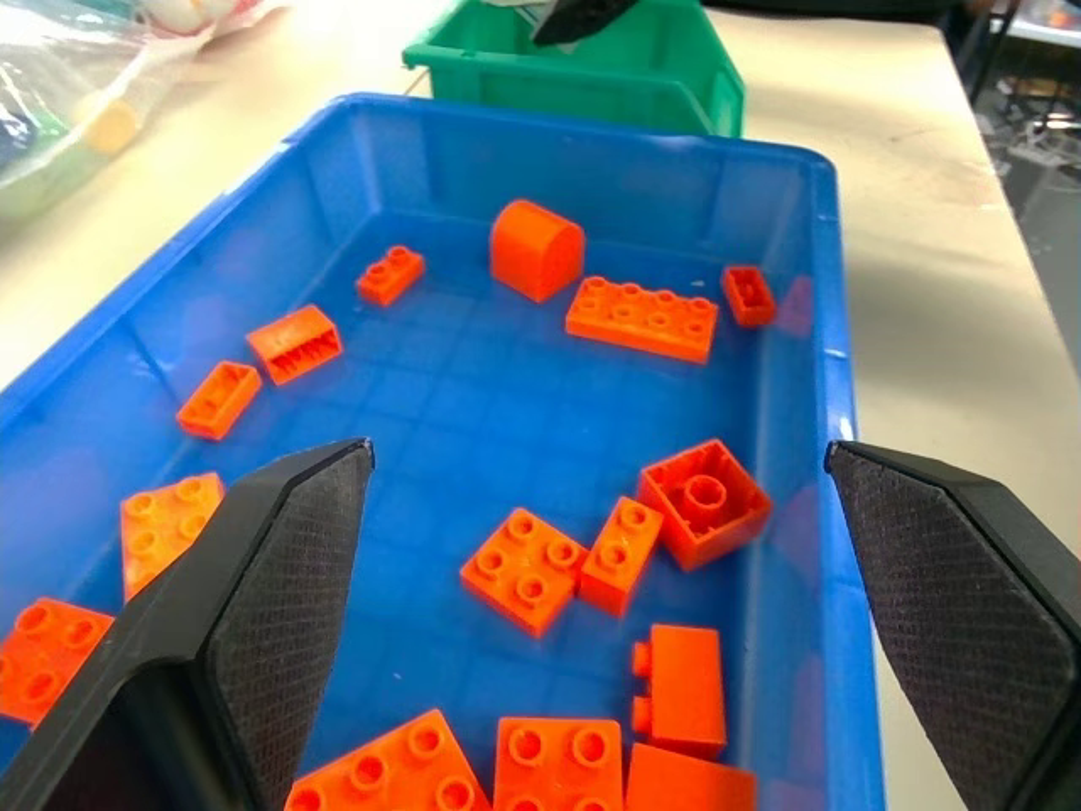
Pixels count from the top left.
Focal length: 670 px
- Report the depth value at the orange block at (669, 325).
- 27.6 cm.
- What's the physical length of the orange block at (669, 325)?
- 5.8 cm.
